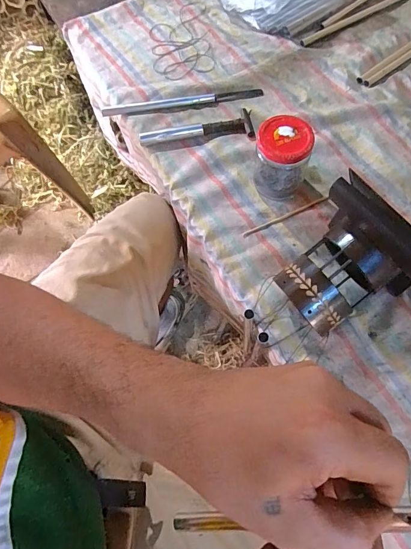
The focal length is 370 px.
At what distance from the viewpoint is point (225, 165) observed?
1.686 feet

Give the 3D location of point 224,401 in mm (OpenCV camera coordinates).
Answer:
(10, 64, 192)

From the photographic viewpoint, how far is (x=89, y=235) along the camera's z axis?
1.741 feet

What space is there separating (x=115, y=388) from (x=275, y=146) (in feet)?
1.058

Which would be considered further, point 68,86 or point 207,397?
point 68,86

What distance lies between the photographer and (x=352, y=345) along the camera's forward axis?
0.410 meters

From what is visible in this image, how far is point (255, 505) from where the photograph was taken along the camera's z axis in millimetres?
172

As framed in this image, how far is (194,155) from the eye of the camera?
52.0 centimetres

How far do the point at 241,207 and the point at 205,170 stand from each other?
7.6 cm

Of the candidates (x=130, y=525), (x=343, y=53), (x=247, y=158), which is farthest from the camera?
(x=343, y=53)

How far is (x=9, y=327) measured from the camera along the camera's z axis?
0.864 feet

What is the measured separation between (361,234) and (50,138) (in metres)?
1.013

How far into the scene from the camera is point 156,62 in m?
0.594

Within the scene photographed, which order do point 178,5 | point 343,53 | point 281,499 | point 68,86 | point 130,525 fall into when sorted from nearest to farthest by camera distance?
1. point 281,499
2. point 130,525
3. point 343,53
4. point 178,5
5. point 68,86

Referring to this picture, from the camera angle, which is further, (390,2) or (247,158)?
(390,2)

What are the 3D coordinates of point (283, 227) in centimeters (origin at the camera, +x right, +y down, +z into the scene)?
(10.3, -6.1, 47.4)

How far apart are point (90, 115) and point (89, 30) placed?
0.429 meters

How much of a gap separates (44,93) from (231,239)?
0.916m

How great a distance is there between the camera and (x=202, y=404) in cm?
19.5

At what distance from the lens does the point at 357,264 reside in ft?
1.196

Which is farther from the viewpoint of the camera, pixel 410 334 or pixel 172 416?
pixel 410 334

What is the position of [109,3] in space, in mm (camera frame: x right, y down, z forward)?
(-171, -483, 650)

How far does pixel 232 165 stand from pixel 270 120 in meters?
0.099
